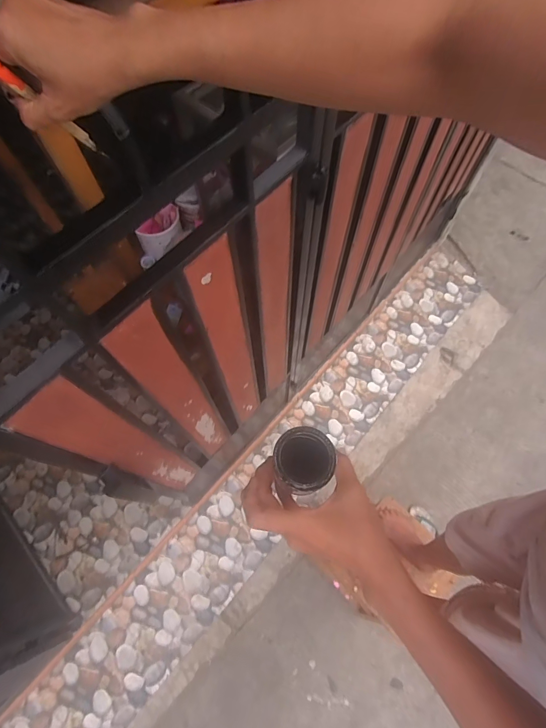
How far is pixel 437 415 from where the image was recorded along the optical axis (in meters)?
2.120

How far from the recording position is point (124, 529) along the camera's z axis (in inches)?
67.26

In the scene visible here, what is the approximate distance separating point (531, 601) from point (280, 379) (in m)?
1.183

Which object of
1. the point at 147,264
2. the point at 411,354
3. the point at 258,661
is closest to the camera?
the point at 147,264

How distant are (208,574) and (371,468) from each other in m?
0.988

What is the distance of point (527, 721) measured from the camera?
0.273 m

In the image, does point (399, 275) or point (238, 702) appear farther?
point (399, 275)

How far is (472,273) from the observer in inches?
97.63

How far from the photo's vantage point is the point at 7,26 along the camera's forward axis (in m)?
0.240

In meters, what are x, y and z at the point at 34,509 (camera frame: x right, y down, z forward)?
(-1.182, 0.718, 1.760)

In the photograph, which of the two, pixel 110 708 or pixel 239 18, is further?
pixel 110 708

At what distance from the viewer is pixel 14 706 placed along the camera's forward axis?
1429mm

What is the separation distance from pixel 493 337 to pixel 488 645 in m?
2.138

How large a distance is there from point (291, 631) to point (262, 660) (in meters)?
0.170

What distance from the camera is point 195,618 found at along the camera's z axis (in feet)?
5.412

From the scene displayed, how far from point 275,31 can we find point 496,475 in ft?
7.343

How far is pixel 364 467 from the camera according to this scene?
2041mm

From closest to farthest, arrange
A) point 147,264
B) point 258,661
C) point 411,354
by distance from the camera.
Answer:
point 147,264, point 258,661, point 411,354

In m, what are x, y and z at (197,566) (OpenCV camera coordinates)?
(-0.353, 0.939, 1.694)

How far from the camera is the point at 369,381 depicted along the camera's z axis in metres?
2.133

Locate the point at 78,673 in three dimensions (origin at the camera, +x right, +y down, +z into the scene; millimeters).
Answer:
(-811, 1283, 1494)

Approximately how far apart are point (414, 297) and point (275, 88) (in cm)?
222.0

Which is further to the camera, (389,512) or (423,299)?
(423,299)
